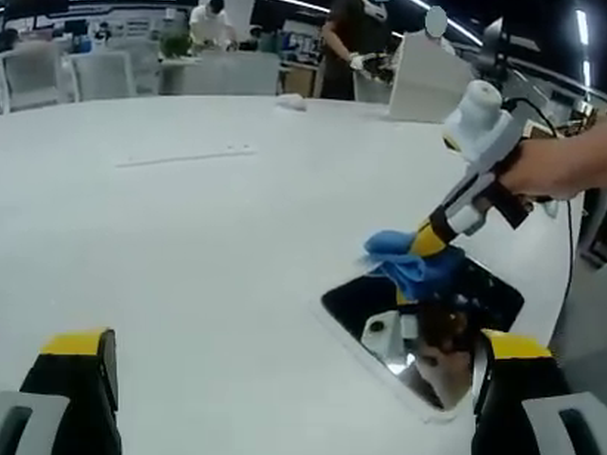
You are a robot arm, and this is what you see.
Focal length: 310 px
Prompt: What's the depth of the point at 390,353 in this frame?
Response: 26.0cm

Prompt: what is distance between the point at 148,132 and the point at 390,353
Response: 79.0cm

Prompt: Which is nearer to us in this shot, the point at 228,448 or the point at 310,172?
Response: The point at 228,448

Prompt: Is the point at 352,409 set back farther from the camera than the point at 200,149?
Response: No

Prompt: Quick one: depth of the point at 148,132?
Response: 74.9cm

Prompt: Estimate the camera's range to the point at 468,393.
Response: 22.3cm

